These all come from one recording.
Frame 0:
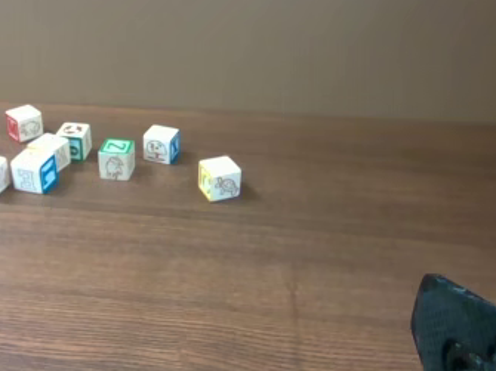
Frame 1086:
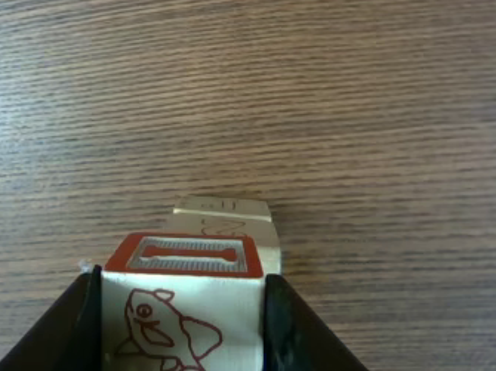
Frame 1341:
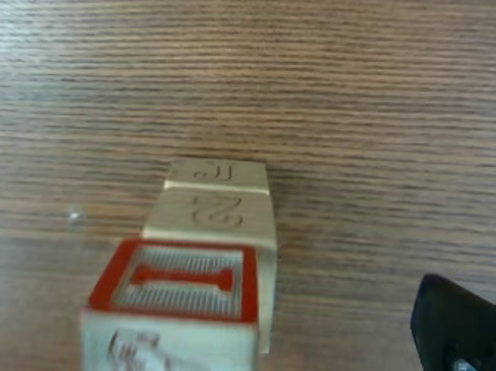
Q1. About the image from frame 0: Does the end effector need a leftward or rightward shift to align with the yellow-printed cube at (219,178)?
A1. right

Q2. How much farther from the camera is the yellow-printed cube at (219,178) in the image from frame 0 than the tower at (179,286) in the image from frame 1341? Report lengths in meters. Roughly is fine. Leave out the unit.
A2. 0.35

